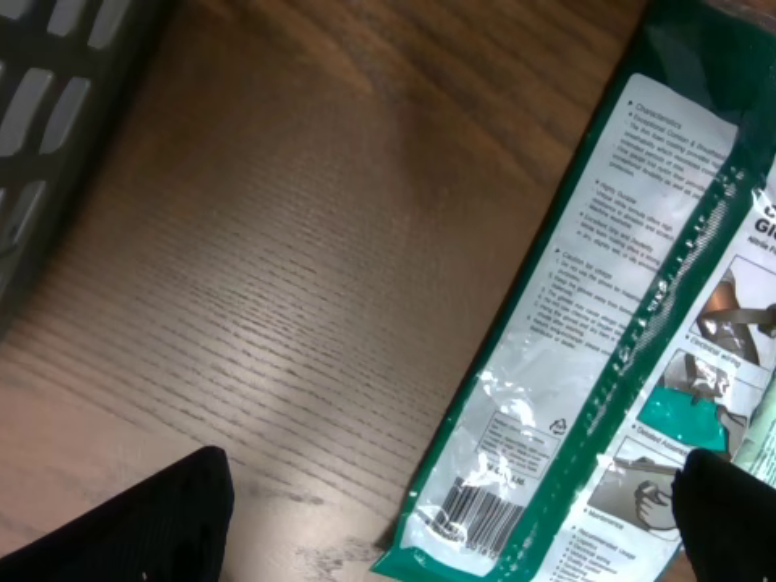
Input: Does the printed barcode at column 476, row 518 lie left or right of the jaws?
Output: Right
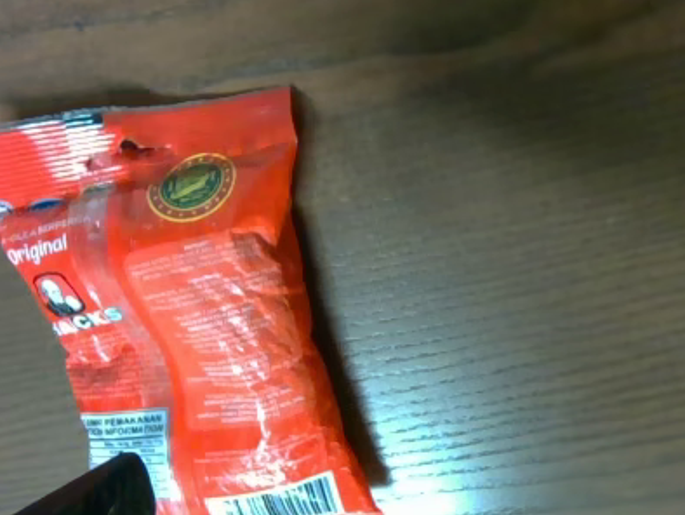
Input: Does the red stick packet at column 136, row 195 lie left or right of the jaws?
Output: Left
